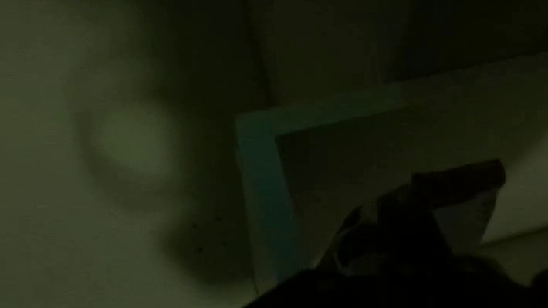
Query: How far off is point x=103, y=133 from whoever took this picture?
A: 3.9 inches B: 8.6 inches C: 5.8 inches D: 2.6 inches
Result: B
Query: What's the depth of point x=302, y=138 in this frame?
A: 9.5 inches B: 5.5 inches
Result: A
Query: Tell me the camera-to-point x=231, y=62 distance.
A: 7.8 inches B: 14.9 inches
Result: A
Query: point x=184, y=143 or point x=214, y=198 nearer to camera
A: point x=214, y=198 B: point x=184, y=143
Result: B
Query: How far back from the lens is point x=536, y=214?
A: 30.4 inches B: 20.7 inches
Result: B
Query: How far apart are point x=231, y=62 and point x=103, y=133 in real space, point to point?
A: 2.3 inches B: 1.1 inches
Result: A
